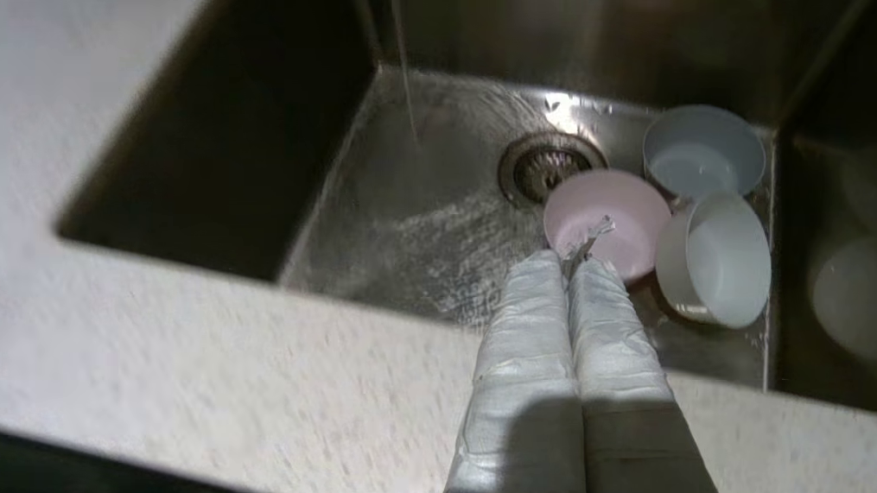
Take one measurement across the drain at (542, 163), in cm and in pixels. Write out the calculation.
Real size ≈ 10.7 cm
Endpoints: (501, 188), (584, 140)
Apparent size = √((584 - 501)² + (188 - 140)²) = 96 px
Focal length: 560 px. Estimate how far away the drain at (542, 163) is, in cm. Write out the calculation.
Depth = focal length · real size / apparent size = 560 · 10.7 / 96 = 62.4 cm
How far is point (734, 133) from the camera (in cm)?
55.6
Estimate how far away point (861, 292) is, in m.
0.388
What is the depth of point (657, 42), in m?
0.542
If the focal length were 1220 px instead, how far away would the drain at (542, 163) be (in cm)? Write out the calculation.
Depth = focal length · real size / apparent size = 1220 · 10.7 / 96 = 136.0 cm
